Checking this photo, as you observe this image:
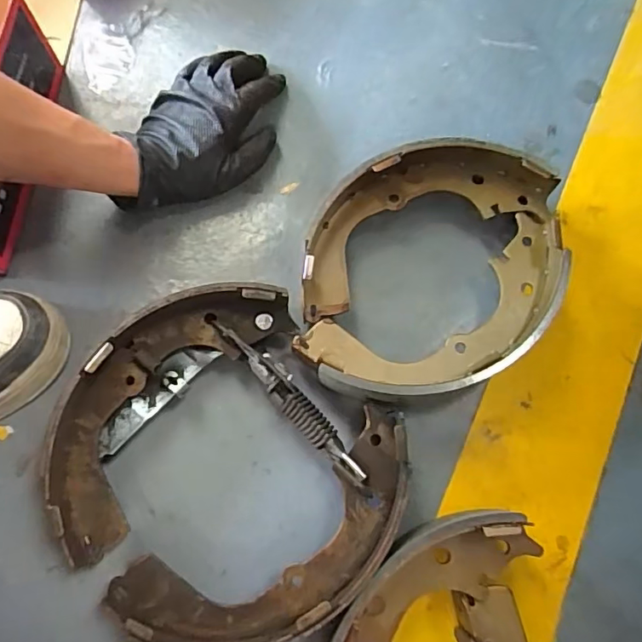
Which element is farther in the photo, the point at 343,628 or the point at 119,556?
the point at 119,556

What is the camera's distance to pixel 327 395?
1.424 feet

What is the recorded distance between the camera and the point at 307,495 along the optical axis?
41.1 centimetres

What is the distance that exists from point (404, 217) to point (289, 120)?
151 millimetres

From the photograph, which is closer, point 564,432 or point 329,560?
point 329,560

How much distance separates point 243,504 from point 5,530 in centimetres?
18.0

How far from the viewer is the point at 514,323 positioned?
42.4 cm

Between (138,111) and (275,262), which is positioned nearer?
(275,262)

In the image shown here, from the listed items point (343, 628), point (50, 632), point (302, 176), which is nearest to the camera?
point (343, 628)

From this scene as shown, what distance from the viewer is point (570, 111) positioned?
1.691 ft

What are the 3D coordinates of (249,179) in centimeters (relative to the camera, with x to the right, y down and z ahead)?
(-6.7, -13.2, 48.9)

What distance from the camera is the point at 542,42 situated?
53.7 centimetres

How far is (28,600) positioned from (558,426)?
42.7cm

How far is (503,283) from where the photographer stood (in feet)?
1.430

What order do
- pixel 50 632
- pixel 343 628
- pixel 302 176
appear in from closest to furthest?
pixel 343 628, pixel 50 632, pixel 302 176

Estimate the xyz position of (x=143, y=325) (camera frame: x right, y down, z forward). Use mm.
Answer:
(-140, 4, 415)

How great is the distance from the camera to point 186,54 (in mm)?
532

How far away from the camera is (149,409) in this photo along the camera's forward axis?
1.339ft

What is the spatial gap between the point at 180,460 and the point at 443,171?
328 mm

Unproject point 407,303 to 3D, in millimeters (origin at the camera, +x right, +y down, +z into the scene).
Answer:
(75, -15, 459)

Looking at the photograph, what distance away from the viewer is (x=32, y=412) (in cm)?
42.9

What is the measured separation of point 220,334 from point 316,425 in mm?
104

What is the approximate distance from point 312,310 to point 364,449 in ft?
0.384
